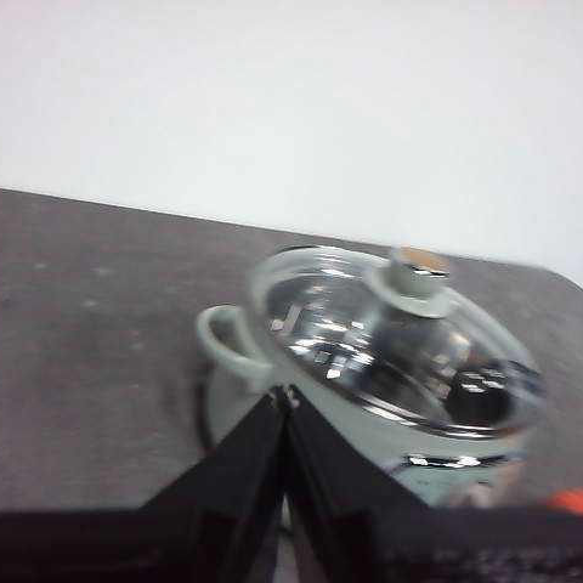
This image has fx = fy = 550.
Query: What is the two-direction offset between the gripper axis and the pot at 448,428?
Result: Shift 0.099 m right and 0.120 m down.
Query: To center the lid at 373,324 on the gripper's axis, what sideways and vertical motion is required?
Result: You'd move 0.073 m right and 0.108 m down.
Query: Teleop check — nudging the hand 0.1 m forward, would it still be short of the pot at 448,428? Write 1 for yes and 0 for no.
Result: 1
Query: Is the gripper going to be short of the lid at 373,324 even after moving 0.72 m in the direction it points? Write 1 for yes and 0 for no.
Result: 0
